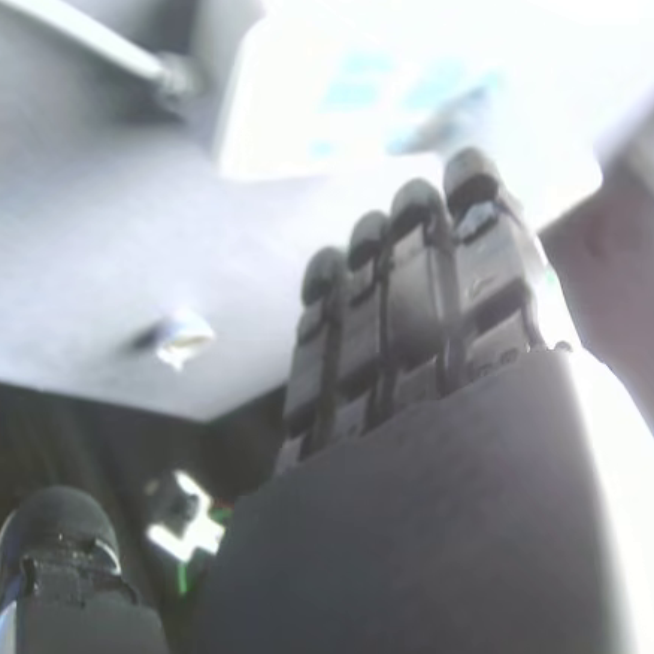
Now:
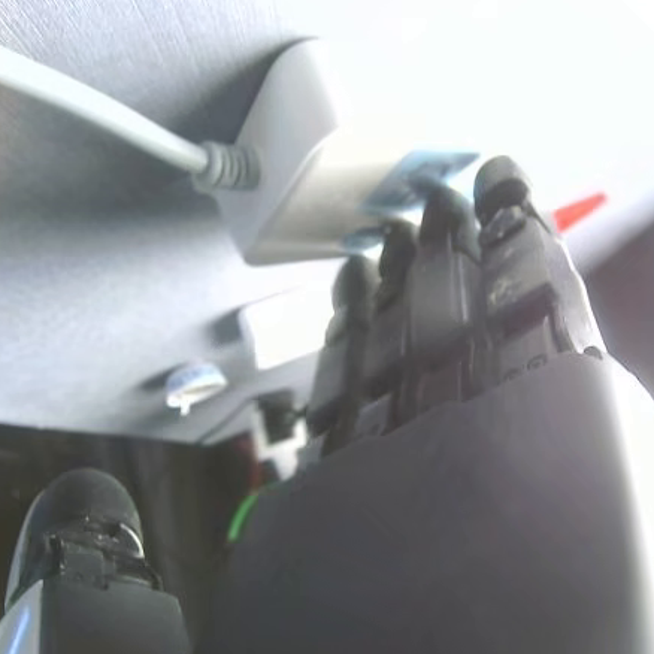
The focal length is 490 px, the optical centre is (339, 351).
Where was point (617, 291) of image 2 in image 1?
[590, 233]
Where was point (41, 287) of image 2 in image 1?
[29, 219]
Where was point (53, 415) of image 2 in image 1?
[53, 376]
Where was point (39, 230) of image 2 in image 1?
[23, 154]
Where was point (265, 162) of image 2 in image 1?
[218, 63]
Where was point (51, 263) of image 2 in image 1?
[36, 191]
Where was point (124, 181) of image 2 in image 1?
[95, 99]
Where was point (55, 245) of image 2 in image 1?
[39, 171]
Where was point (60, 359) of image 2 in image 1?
[54, 306]
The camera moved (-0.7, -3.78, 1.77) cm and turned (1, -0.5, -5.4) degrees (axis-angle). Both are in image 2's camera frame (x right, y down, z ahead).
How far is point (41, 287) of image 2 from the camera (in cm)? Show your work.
Match in image 1: (29, 219)
Lens distortion: small
With the camera's turn undone = (29, 219) rotated by (-1, 0.5, 5.4) degrees = (50, 201)
Shift in y = 201 - 287 = -86 px
Pixels from centre = 201 - 351 = -150 px
Depth = (focal length × move down - pixels from centre × move ahead) / shift = (490 × (-3.78) - (-150) × 1.77) / (-86) = (-1852.2 - (-265.5)) / (-86) = -1586.7 / (-86) = 18.4 cm
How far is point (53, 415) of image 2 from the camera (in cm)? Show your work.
Match in image 1: (53, 376)
Lens distortion: small
With the camera's turn undone = (53, 376) rotated by (-1, 0.5, 5.4) degrees = (57, 358)
Shift in y = 358 - 415 = -57 px
Pixels from centre = 358 - 351 = 7 px
Depth = (focal length × move down - pixels from centre × move ahead) / shift = (490 × (-3.78) - 7 × 1.77) / (-57) = (-1852.2 - 12.39) / (-57) = -1864.59 / (-57) = 32.7 cm
